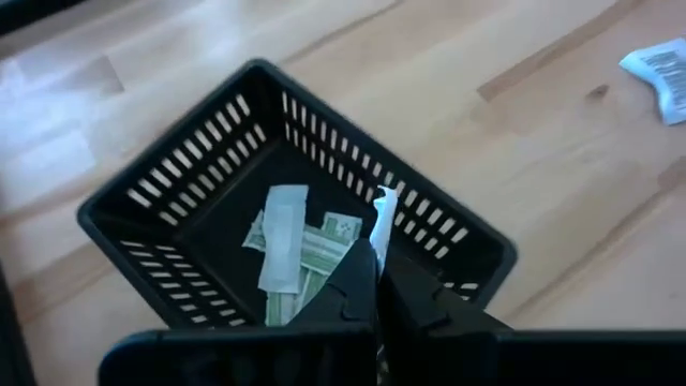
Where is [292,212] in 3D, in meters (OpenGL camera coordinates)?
(-0.030, -0.009, -0.194)

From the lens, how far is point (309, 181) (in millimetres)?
204

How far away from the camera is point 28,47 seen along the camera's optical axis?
0.818 feet

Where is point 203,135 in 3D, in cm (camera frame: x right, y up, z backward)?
(-7.5, 3.2, -18.2)

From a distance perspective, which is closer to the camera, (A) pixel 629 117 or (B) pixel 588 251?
(B) pixel 588 251

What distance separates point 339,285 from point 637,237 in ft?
0.67

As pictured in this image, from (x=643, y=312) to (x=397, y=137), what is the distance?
16.3 cm

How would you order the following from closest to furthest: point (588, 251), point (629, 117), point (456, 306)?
point (456, 306)
point (588, 251)
point (629, 117)

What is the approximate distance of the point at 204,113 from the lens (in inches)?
6.58

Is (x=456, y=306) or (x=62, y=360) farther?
(x=62, y=360)

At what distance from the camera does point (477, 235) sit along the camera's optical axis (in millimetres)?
145

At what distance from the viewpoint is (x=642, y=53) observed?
0.23 metres

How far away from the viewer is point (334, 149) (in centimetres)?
17.7

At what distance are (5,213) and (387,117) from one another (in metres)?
0.24

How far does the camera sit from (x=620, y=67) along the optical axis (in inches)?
9.23

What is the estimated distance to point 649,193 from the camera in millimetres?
203

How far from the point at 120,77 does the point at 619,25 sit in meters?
0.35
